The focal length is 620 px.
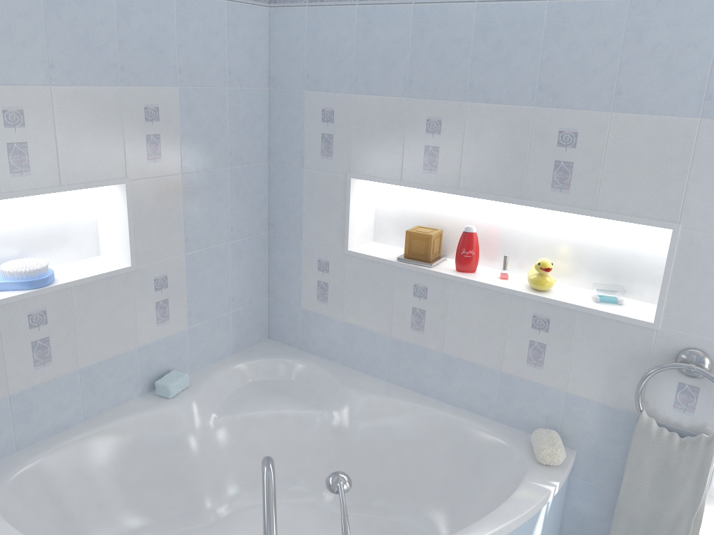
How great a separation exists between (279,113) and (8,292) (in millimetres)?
1328

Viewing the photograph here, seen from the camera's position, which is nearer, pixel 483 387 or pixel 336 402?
pixel 483 387

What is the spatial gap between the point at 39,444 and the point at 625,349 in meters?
2.06

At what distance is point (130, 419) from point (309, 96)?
1501 mm

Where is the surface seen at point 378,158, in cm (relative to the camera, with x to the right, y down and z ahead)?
(9, -44, 251)

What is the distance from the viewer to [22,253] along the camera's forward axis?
2202 mm

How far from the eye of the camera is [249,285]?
2.93 m

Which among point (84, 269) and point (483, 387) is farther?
point (483, 387)

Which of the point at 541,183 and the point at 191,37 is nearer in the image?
the point at 541,183

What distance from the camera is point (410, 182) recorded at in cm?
245

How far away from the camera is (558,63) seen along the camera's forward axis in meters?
2.03

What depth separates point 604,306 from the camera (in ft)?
7.08

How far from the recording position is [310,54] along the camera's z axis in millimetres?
2592

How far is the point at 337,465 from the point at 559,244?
127cm

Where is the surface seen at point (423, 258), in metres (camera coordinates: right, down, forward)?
(0.27, -0.04, 2.54)

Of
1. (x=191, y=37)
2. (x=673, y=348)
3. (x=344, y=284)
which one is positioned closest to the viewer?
(x=673, y=348)

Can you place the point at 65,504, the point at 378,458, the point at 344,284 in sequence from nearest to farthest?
the point at 65,504 → the point at 378,458 → the point at 344,284

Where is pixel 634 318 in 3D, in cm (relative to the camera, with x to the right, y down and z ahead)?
(93, 17, 206)

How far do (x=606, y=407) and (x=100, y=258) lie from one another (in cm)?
197

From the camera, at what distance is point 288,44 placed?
2647 mm

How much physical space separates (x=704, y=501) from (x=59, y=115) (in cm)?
247

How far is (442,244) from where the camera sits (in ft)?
8.68

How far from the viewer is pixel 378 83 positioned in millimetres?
2432
